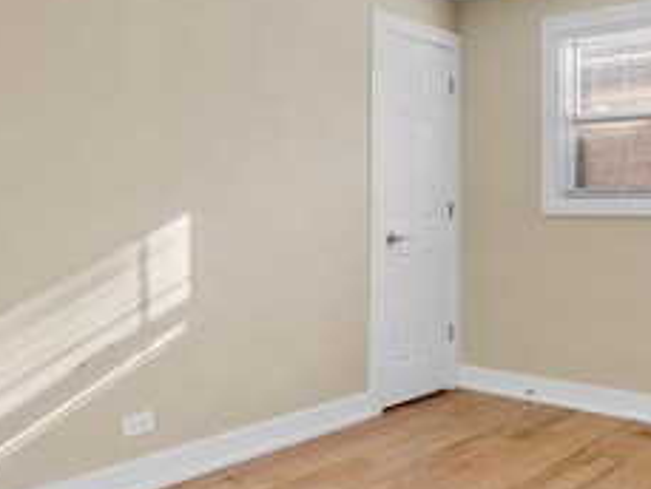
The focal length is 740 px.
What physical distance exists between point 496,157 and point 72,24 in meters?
2.69

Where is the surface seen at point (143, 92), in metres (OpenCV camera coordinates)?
(-0.76, -0.68, 3.44)

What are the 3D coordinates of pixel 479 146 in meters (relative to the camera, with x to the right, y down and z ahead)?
(1.07, -0.67, 4.88)

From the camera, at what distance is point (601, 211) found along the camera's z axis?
14.0 ft

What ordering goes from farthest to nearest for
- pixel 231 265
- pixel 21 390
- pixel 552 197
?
pixel 552 197 > pixel 231 265 > pixel 21 390

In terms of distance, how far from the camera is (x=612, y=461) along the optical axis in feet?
11.4

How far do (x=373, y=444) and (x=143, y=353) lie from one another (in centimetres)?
128

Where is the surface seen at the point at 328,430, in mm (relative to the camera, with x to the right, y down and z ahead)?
(65, 1006, 4202)

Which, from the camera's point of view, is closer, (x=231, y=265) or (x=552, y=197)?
(x=231, y=265)

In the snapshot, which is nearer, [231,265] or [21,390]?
[21,390]

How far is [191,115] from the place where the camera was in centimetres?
361

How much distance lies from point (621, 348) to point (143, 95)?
2929 mm

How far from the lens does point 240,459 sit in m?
3.81

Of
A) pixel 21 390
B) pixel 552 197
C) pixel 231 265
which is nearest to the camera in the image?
pixel 21 390

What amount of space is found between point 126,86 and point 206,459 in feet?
5.70

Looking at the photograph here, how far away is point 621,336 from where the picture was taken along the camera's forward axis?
13.7ft

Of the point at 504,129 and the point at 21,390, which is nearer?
the point at 21,390

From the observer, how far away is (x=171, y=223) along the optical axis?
3.56m

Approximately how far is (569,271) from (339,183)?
5.00 ft

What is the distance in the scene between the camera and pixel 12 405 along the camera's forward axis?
122 inches

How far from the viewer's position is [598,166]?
14.2 feet

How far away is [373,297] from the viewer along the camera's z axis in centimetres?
446

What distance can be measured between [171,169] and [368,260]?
1.37 metres
